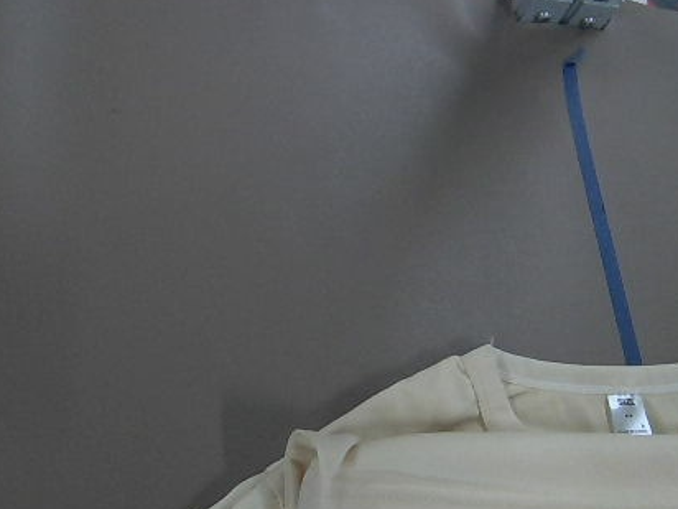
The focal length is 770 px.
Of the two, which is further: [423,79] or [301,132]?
[423,79]

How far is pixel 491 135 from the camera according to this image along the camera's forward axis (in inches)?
18.10

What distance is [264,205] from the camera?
40.3 centimetres

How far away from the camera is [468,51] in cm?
48.4

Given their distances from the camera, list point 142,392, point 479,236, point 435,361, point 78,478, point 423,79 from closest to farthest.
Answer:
point 78,478
point 142,392
point 435,361
point 479,236
point 423,79

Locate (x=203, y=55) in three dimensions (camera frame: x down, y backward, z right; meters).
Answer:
(-0.113, -0.433, -0.077)

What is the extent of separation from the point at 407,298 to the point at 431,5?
0.670ft

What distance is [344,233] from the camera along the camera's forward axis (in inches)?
16.01

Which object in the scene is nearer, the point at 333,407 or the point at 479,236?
the point at 333,407

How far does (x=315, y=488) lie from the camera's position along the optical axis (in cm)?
34.5

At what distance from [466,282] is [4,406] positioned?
0.236 m

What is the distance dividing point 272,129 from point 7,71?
142 millimetres

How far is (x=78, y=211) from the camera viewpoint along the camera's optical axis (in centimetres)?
37.5

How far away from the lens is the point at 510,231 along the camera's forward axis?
43.4 centimetres

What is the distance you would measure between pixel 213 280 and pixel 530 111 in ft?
0.748

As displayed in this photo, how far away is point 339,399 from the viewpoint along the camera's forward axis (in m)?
0.368

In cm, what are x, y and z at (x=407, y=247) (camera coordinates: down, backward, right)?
(-0.3, -41.3, 3.6)

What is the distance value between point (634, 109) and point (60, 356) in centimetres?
37.7

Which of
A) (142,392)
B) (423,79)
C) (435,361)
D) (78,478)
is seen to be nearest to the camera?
(78,478)

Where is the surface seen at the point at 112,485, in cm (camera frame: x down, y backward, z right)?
(10.0, -32.6, -9.8)

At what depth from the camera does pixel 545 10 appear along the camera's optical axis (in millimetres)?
492

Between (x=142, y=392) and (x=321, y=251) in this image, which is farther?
(x=321, y=251)

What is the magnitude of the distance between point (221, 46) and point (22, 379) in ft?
0.709
